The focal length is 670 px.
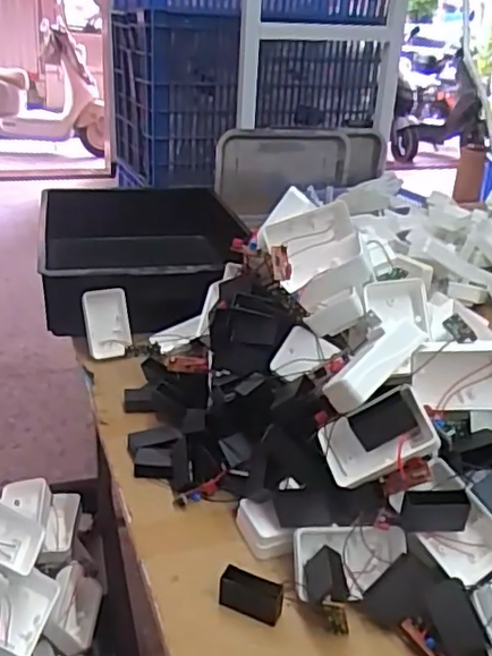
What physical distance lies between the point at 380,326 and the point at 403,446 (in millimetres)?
103

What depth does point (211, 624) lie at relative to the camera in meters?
0.523

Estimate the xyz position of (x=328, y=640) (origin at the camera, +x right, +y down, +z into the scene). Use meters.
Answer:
(0.062, 0.237, 0.514)

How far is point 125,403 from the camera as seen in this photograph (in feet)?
2.570

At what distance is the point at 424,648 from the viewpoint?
0.505m

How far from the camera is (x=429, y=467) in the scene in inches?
21.45

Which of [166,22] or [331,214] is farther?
[166,22]

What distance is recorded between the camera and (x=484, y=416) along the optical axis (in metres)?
0.590

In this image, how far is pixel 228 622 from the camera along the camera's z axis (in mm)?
525

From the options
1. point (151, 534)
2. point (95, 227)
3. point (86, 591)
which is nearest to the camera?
point (151, 534)

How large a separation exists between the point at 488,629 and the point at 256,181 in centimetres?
125.7

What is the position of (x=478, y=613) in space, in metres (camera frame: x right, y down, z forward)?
(0.171, 0.210, 0.503)

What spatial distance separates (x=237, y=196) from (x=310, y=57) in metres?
0.380

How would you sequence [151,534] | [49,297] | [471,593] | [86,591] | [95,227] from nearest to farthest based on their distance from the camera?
[471,593]
[151,534]
[86,591]
[49,297]
[95,227]

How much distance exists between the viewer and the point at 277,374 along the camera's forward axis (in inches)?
25.15

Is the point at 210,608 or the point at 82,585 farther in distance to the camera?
the point at 82,585

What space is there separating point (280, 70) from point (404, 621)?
1497 mm

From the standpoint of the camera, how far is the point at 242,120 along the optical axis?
1.597 meters

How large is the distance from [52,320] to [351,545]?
55.0 centimetres

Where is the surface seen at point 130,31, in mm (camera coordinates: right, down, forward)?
(-276, -712, 1604)

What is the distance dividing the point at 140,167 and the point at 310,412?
137.1 cm

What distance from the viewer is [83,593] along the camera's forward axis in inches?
29.96

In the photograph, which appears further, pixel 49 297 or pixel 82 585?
pixel 49 297
